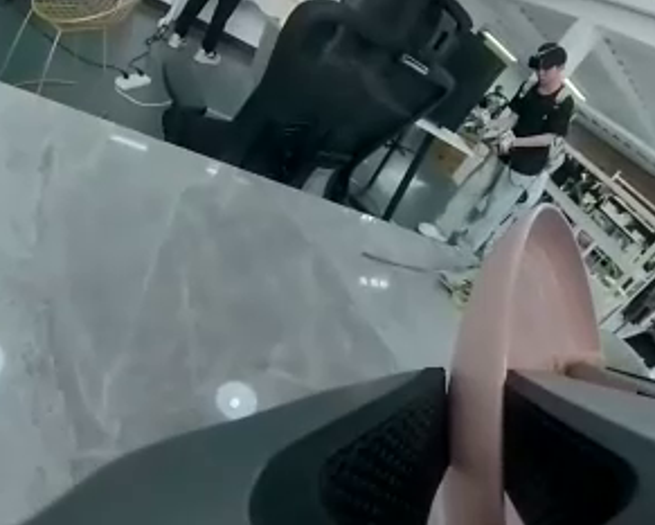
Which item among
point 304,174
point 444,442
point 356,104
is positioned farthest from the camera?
point 304,174

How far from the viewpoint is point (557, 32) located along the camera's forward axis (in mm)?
3066

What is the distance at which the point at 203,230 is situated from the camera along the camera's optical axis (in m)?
0.444

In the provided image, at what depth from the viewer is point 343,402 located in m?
0.087

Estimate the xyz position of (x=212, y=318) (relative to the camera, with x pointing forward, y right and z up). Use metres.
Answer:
(0.370, -0.117, -0.057)

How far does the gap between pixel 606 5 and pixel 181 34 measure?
12.931 ft

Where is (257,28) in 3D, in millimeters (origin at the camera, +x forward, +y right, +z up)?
(2811, -782, 2044)

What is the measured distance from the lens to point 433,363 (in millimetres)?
449

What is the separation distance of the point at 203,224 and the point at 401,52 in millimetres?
509

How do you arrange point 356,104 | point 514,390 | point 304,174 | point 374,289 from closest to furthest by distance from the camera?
point 514,390
point 374,289
point 356,104
point 304,174

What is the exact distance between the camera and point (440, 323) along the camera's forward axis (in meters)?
0.520

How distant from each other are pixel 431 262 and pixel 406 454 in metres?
0.575

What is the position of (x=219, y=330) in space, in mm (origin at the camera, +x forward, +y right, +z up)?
(364, -109, -67)

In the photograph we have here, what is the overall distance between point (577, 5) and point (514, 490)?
4.221 metres

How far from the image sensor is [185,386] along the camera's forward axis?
311 mm

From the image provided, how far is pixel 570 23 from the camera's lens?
2504 millimetres

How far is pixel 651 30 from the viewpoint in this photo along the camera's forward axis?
153.0 centimetres

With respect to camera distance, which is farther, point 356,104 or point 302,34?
point 356,104

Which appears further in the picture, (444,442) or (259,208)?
(259,208)

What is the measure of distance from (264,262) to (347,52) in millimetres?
449

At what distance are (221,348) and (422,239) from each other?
0.459 meters

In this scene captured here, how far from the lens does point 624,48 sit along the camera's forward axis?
85.11 inches
